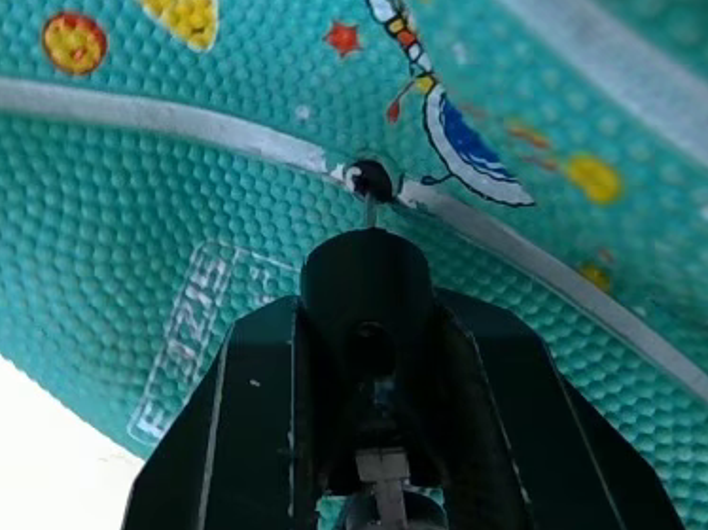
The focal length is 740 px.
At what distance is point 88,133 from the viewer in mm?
98

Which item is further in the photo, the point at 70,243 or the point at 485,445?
the point at 70,243

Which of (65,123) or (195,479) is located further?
(65,123)

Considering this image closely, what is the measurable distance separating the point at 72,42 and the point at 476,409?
0.07 m

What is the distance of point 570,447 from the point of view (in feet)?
0.22

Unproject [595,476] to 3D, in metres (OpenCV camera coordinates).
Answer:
(0.021, 0.018, 0.066)

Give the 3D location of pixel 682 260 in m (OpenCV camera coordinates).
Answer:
(0.031, 0.000, 0.071)

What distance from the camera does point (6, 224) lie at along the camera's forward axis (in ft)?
0.32

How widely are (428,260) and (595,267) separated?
23mm

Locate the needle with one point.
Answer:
[370,203]

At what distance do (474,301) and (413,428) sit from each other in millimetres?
19

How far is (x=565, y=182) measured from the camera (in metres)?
0.07

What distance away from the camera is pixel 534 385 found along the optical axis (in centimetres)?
7.6

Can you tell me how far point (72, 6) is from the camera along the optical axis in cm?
8.8

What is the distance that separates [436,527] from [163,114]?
0.06m

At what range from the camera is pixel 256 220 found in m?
0.10

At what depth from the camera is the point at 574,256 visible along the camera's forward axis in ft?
0.30
